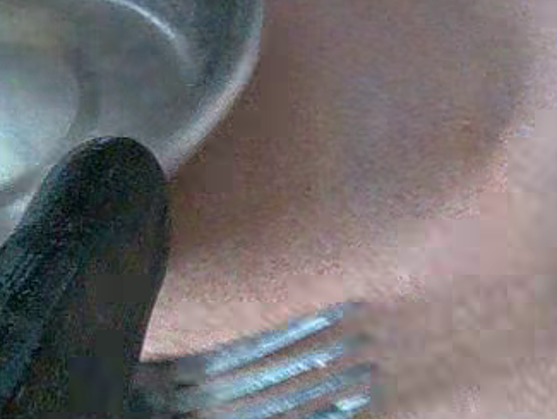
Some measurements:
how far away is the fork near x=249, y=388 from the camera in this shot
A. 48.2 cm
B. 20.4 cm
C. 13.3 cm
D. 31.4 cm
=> C
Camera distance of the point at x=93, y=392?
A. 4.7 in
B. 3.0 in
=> B
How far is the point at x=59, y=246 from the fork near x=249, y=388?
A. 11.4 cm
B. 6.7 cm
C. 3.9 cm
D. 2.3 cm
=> B
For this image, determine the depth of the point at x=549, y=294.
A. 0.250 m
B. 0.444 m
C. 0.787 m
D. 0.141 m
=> D
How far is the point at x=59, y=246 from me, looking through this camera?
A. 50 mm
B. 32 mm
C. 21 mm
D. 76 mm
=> D
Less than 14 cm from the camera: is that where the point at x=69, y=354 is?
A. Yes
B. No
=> A
